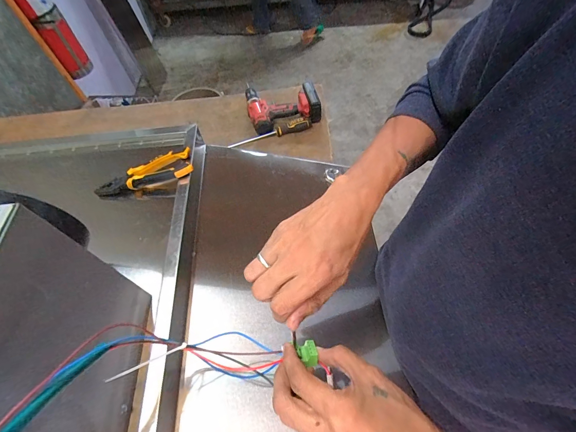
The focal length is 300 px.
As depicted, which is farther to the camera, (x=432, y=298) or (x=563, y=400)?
(x=432, y=298)

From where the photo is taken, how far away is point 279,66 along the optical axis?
2.241 meters

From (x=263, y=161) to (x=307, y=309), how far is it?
1.331 ft

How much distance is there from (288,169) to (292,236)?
1.191 feet

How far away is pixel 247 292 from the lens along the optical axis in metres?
0.471

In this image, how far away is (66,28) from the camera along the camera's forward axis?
142.8 cm

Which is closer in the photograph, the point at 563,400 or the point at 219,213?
the point at 563,400

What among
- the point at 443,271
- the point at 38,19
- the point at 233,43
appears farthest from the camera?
the point at 233,43

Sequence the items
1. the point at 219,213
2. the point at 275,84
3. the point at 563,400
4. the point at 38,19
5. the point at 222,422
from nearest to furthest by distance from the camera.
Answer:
the point at 563,400 < the point at 222,422 < the point at 219,213 < the point at 38,19 < the point at 275,84

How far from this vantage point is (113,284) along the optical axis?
0.332 meters

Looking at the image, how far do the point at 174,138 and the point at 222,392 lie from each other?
42.4 centimetres

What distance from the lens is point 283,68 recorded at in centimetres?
223.7

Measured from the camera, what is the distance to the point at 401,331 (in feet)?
1.364

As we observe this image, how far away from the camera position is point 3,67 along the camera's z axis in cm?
105.4

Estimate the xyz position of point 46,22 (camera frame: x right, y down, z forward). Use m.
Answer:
(-1.019, -0.813, 1.281)

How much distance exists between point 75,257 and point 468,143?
1.362 ft

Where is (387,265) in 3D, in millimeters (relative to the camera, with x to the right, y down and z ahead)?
(150, 75, 460)

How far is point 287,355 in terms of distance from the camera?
0.977 ft

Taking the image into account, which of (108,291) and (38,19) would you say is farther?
(38,19)

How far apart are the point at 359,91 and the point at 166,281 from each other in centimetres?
202.8

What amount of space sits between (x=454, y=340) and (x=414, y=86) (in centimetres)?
30.9

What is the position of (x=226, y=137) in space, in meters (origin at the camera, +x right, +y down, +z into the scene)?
(-0.181, -0.231, 0.898)

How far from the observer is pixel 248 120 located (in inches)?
36.57
